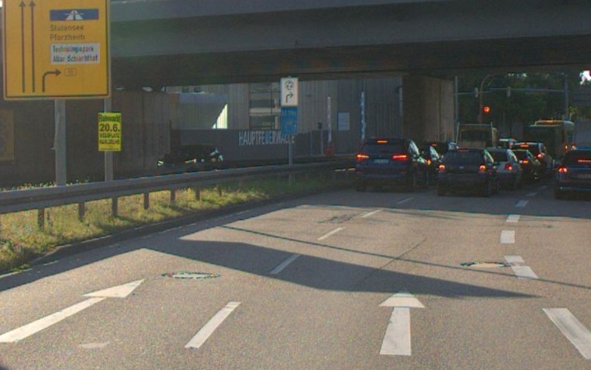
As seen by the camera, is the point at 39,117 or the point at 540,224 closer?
the point at 540,224

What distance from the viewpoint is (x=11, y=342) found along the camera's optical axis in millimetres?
9548

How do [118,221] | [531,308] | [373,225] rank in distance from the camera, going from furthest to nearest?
[373,225] → [118,221] → [531,308]

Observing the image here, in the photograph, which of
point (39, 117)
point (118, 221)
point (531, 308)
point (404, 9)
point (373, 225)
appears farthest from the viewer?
point (39, 117)

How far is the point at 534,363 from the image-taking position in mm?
9073

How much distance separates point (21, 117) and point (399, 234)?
143 feet

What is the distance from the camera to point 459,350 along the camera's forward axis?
968cm

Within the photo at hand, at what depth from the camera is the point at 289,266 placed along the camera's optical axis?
16.1 metres

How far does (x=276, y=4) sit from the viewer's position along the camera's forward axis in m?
43.7

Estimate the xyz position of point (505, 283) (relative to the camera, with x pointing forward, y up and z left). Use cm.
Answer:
(1445, -112, -252)

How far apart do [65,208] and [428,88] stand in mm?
45819

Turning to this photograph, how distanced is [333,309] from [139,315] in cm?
190

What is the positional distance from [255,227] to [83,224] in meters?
4.01

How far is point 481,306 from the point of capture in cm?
1232

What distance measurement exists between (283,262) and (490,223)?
32.0ft

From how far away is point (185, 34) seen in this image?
158ft

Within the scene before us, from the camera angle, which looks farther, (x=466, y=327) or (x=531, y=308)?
(x=531, y=308)

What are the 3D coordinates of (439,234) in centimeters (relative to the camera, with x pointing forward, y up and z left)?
(2255, -88, -269)

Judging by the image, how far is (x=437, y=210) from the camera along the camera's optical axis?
28969mm

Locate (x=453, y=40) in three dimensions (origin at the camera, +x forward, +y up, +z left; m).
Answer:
(43.90, 5.02, -5.79)

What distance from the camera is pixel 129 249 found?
18407 millimetres

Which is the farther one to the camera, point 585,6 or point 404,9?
point 404,9

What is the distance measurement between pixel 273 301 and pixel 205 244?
7134mm
